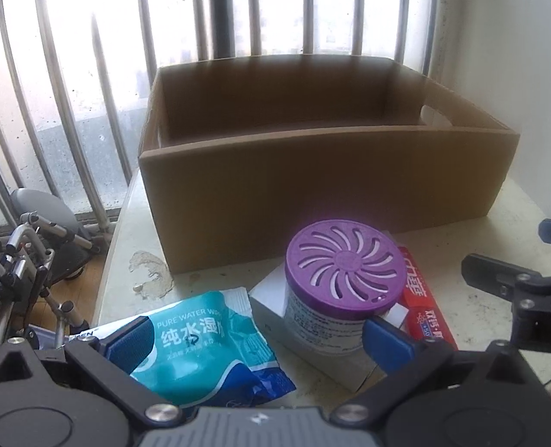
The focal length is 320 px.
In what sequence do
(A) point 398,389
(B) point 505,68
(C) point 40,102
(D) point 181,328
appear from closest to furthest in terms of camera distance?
(A) point 398,389, (D) point 181,328, (B) point 505,68, (C) point 40,102

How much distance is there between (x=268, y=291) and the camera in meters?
0.267

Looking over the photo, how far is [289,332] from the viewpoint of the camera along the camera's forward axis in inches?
9.66

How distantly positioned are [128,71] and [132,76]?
20 mm

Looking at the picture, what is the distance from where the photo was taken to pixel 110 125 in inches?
35.74

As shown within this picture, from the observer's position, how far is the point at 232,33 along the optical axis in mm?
754

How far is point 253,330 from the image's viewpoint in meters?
0.234

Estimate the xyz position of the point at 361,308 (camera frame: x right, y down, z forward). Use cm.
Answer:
(5.4, 5.2, 19.1)

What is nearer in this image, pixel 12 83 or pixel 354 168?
pixel 354 168

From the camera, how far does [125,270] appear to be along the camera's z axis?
1.119ft

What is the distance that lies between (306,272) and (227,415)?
156mm

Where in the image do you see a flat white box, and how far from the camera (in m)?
(269,299), 0.260 m

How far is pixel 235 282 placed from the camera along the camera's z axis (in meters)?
0.330

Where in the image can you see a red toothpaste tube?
[424, 299]

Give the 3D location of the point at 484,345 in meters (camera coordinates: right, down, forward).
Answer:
(0.219, 0.122, 0.266)

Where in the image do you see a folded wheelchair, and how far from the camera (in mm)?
(18, 260), 538 mm

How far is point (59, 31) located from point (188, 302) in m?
1.010

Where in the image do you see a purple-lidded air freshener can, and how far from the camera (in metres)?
(342, 269), 0.213 metres

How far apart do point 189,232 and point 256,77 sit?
1.203 feet

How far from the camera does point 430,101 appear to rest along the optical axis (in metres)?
0.499
